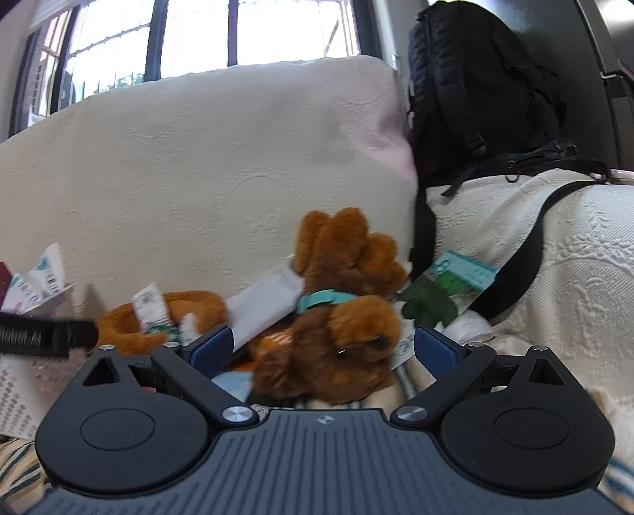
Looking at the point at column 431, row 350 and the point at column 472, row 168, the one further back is the point at column 472, row 168.
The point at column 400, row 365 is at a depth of 28 centimeters.
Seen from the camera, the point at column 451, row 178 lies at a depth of 48 centimeters.
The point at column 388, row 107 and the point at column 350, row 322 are 41 centimeters apart.
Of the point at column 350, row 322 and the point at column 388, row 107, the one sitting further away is the point at column 388, row 107.
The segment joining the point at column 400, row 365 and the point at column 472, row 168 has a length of 33 centimeters.
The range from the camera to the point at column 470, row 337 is 28 centimeters.
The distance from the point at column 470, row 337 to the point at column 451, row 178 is 31 centimeters.
